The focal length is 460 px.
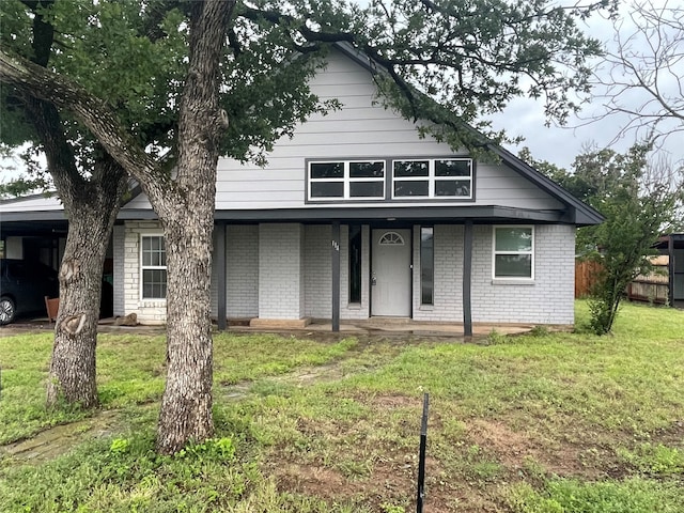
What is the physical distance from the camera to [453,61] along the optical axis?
679 cm

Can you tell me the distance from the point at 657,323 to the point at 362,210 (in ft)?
27.1

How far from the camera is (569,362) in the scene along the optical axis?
7176 mm

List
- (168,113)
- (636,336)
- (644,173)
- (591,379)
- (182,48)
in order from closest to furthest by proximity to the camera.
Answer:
1. (182,48)
2. (168,113)
3. (591,379)
4. (636,336)
5. (644,173)

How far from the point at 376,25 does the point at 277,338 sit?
5956 mm

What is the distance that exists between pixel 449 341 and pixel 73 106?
24.4 feet

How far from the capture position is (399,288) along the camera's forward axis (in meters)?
11.6

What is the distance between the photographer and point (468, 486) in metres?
3.38

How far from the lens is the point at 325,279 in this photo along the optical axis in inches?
459

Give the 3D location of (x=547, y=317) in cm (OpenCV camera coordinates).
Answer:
(474, 142, 1062)

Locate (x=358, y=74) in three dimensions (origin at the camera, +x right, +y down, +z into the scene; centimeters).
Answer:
(39, -424, 1073)

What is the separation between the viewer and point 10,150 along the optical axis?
5.68 metres

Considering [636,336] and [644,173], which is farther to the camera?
[644,173]

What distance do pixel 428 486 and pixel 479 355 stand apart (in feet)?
15.1

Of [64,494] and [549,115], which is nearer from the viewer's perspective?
[64,494]

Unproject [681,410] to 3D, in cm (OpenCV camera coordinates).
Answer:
(374, 170, 509)

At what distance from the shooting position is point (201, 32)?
392 centimetres

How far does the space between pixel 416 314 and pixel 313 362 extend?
4.71 metres

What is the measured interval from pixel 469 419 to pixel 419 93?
207 inches

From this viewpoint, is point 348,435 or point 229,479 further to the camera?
point 348,435

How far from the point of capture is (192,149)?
153 inches

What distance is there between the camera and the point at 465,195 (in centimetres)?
1059

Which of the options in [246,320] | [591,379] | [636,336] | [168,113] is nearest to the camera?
[168,113]
